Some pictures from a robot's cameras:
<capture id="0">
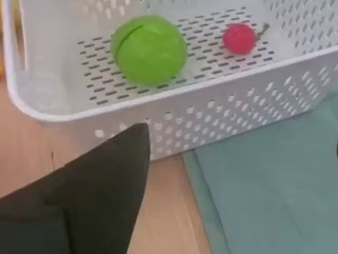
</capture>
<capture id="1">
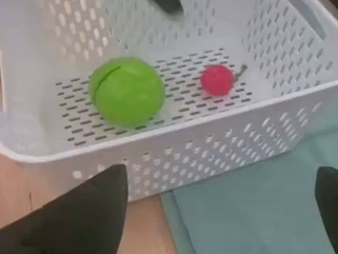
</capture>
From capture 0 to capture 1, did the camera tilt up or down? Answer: up
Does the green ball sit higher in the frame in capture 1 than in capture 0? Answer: no
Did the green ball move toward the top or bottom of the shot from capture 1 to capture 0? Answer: top
